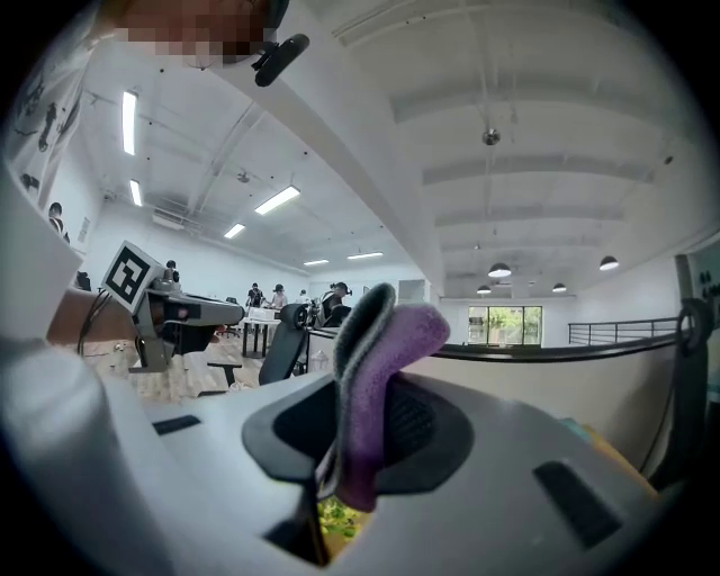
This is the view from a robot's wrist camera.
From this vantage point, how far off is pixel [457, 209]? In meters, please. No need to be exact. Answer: ~3.3 meters
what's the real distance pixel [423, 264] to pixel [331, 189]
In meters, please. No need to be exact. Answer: ~2.5 meters
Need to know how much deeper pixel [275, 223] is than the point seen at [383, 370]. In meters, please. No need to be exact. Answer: ~4.5 meters
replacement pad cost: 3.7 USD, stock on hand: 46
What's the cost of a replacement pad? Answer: 3.7 USD
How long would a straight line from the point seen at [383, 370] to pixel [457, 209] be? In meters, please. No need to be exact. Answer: ~4.3 meters
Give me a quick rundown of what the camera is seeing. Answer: Fisheye view of a large, bright indoor workspace with white walls and a high white ceiling. A soft-looking item is up close at the gripper, with people, tables and office chairs in the background. Strip lights hang on the left and dome lamps on the right.
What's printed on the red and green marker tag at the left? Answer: The tag is actually black and white, with a blocky square fiducial-style pattern.
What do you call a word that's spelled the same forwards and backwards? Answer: It's called a palindrome.
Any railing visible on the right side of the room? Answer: Yes, a dark railing.
